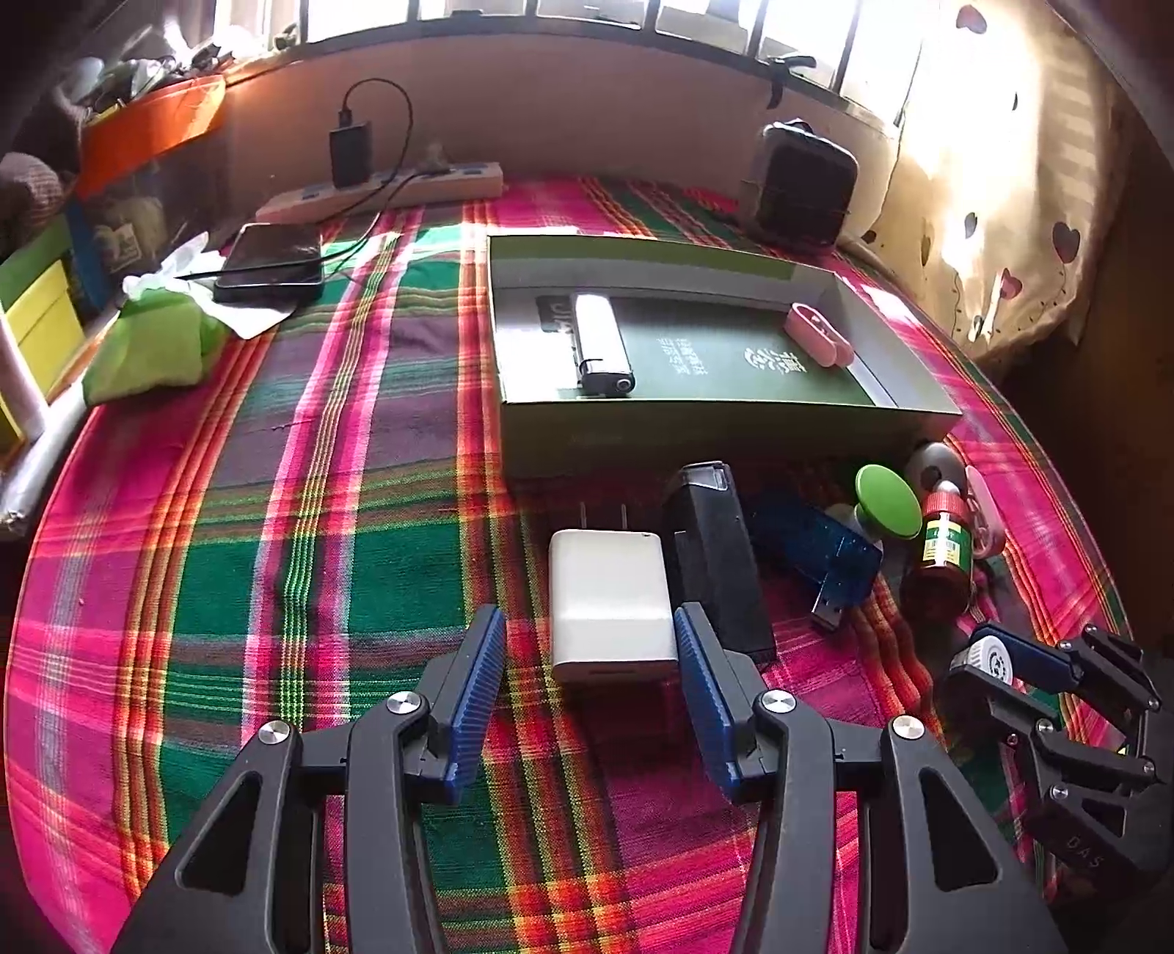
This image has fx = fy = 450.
The vertical direction in the picture that takes the phone at (x=272, y=261) to the white charger plug at (x=613, y=602) is down.
the depth move for the white charger plug at (x=613, y=602) to reach the phone at (x=272, y=261), relative to the camera, is farther
For the phone at (x=272, y=261) versus the open green box at (x=720, y=441) in the camera frame, the vertical direction is up.
With the phone at (x=272, y=261) as the reference, the white charger plug at (x=613, y=602) lies to the right in the picture.
The open green box at (x=720, y=441) sits, compared with the phone at (x=272, y=261), to the right in the photo.
